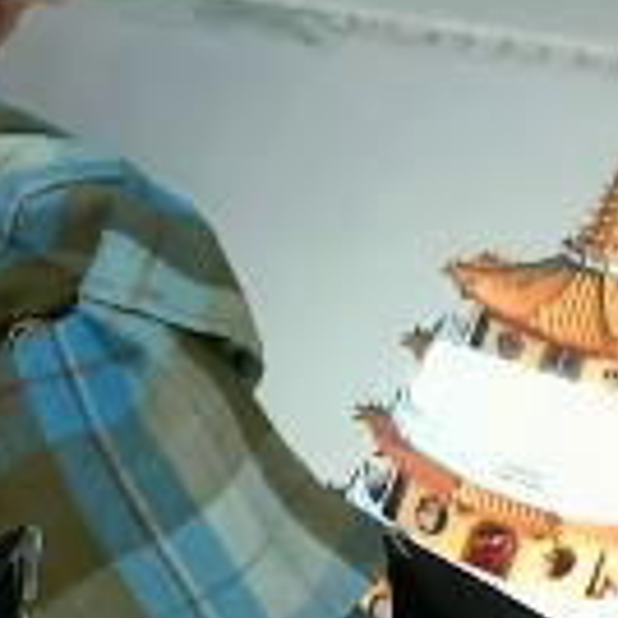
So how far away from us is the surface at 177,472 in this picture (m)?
0.476
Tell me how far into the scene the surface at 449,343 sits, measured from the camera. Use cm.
56.2
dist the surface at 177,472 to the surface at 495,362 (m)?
0.179
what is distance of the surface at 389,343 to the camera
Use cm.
56.6
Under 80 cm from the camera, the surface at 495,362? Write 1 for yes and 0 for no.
1
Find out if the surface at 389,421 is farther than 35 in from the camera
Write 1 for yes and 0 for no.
0
